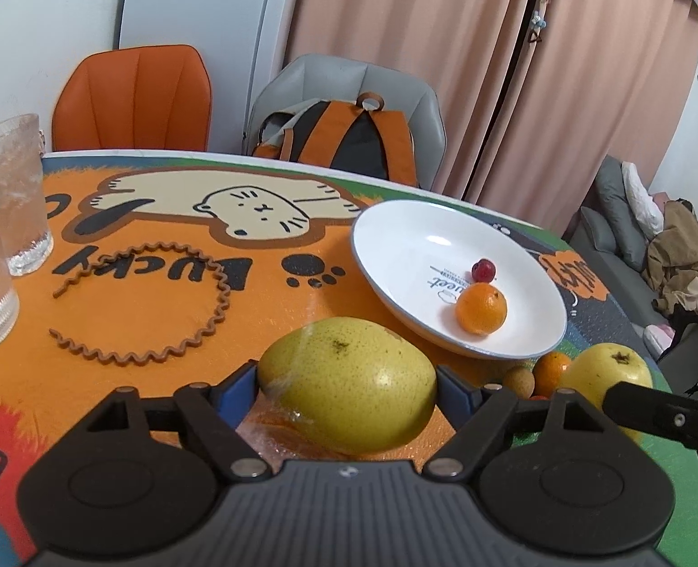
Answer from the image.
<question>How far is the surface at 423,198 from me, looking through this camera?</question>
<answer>~0.467m</answer>
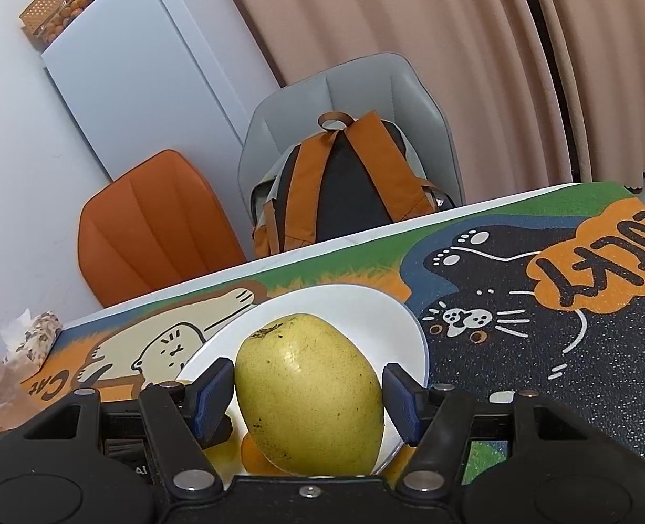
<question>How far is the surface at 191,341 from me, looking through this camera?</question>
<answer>~0.416m</answer>
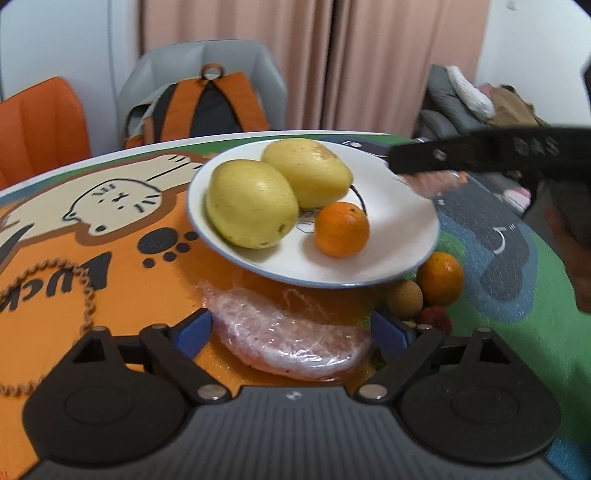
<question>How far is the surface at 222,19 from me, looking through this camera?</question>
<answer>~0.967m</answer>
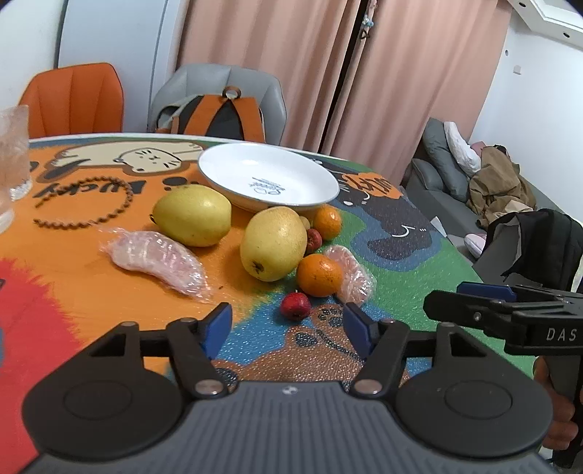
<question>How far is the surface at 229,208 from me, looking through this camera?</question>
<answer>~0.259m</answer>
